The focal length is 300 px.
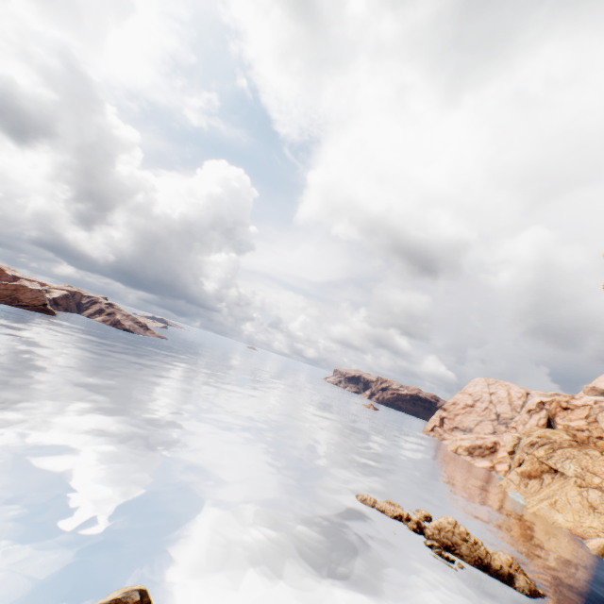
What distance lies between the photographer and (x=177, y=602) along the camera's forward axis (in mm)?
15445

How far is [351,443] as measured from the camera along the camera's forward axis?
61.0 metres

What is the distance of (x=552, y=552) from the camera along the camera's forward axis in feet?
125

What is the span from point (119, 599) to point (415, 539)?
27361mm

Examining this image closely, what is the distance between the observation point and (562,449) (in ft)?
207

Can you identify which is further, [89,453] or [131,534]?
[89,453]

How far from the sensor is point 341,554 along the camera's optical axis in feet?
78.1

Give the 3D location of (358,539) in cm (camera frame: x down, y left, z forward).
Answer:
(2102, -497, 2675)

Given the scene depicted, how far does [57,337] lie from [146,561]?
72.0 metres

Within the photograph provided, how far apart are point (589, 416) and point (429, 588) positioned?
80.2 meters

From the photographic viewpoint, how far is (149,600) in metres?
14.5

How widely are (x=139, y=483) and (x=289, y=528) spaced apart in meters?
12.8

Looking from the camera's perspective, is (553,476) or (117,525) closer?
(117,525)

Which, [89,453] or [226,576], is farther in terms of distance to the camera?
[89,453]

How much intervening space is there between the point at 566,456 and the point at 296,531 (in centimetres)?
6674

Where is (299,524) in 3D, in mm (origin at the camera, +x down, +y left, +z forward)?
(19203, 204, 26094)

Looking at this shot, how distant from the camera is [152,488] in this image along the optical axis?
80.0 feet

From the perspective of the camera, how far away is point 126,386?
4981cm

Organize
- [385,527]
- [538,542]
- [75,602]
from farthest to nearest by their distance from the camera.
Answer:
[538,542] > [385,527] > [75,602]

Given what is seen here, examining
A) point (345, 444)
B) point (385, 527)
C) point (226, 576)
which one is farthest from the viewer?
point (345, 444)

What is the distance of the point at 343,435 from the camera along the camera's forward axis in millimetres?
65125

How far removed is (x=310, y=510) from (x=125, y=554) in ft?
55.6

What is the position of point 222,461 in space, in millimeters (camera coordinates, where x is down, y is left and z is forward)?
(17656, 8854, 33531)
